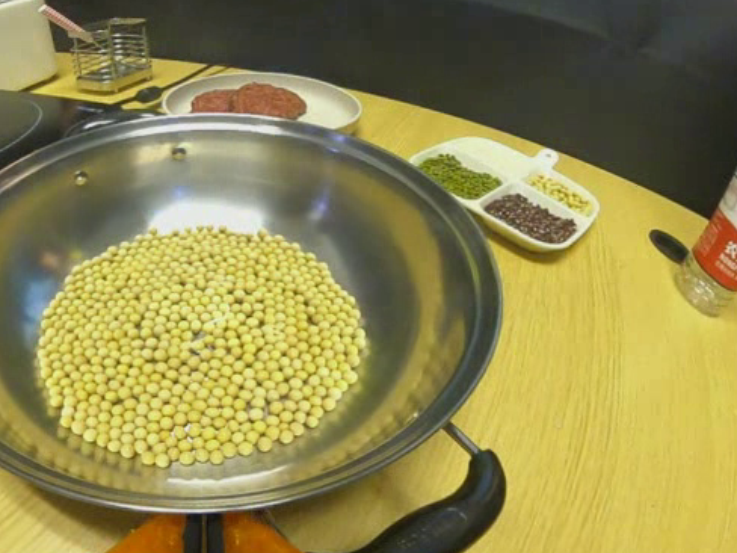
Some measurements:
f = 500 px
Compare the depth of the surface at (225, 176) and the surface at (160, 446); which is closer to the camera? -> the surface at (160, 446)
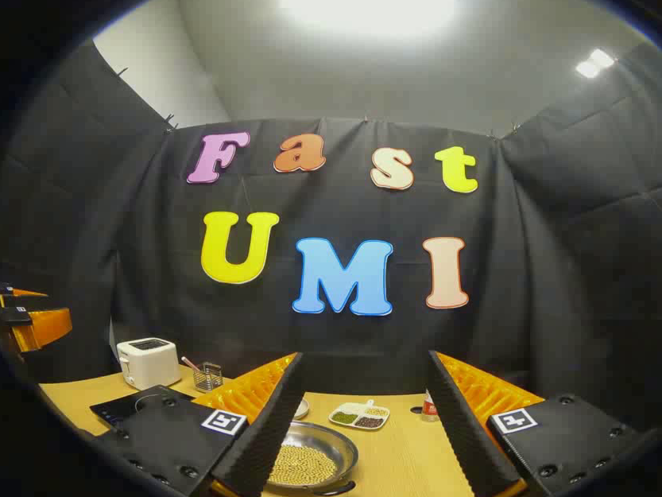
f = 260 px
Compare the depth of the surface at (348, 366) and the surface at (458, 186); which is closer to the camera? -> the surface at (348, 366)
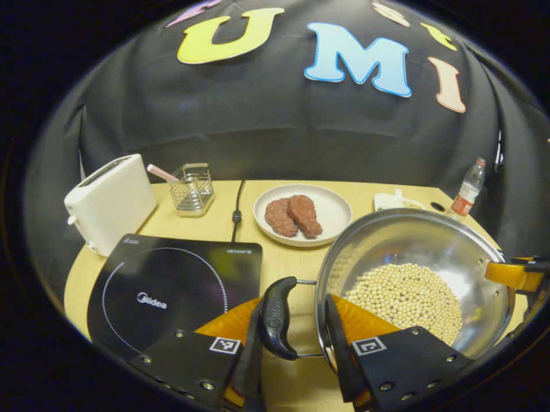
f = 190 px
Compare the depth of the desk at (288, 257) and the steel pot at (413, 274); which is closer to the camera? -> the steel pot
